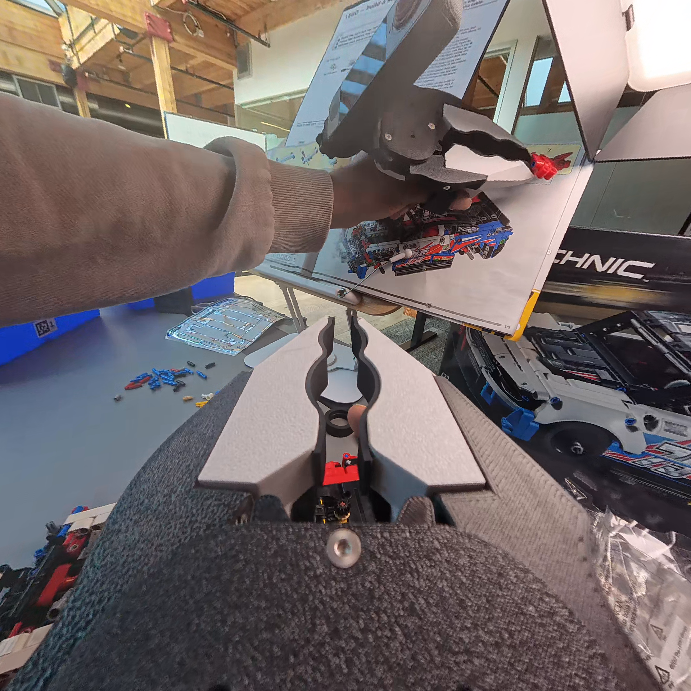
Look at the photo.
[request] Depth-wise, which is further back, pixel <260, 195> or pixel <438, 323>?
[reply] Pixel <438, 323>.
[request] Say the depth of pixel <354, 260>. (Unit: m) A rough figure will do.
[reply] Approx. 0.36m.
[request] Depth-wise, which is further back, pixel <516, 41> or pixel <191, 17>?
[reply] Pixel <191, 17>.
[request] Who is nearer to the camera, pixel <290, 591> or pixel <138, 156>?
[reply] Pixel <290, 591>.
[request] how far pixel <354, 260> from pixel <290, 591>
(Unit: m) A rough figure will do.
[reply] Approx. 0.35m.
